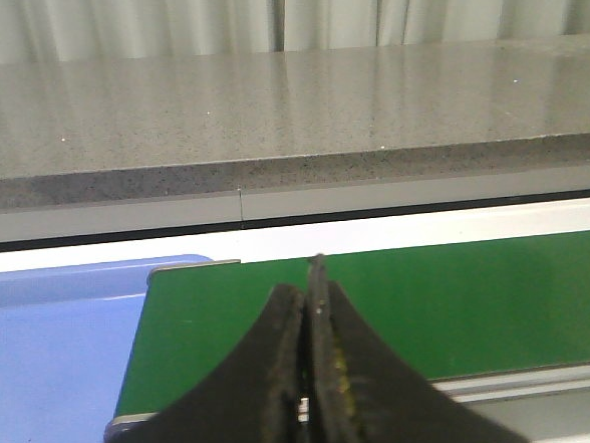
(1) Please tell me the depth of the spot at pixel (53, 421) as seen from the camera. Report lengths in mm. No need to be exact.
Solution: 385 mm
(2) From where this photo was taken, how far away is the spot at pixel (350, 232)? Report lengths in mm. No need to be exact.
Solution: 602 mm
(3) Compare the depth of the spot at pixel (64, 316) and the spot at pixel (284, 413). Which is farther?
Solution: the spot at pixel (64, 316)
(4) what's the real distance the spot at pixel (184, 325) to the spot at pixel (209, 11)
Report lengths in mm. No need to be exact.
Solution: 843 mm
